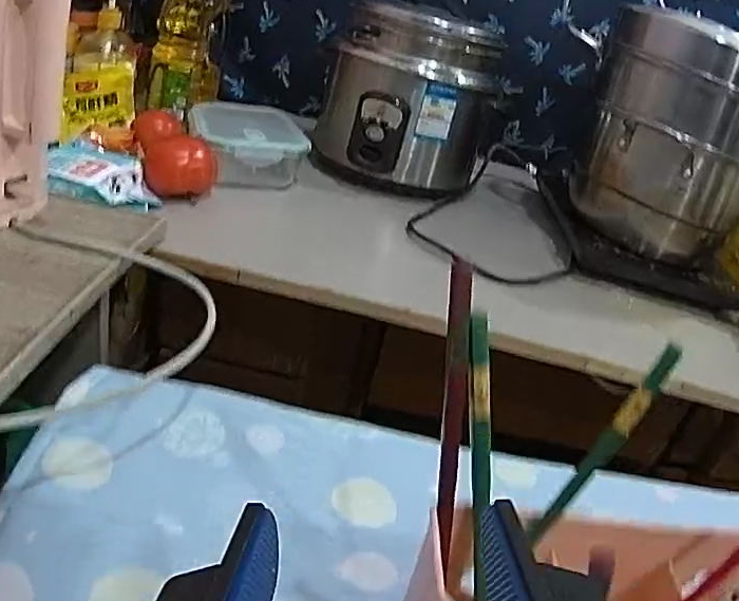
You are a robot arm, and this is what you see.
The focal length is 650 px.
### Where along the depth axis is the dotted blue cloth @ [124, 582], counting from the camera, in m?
0.329 m

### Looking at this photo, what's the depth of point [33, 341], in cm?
40.9 cm

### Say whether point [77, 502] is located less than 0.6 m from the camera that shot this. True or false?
true

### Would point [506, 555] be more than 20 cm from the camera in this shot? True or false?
false

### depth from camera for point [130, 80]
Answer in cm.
75.8 cm

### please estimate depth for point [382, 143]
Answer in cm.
85.1 cm

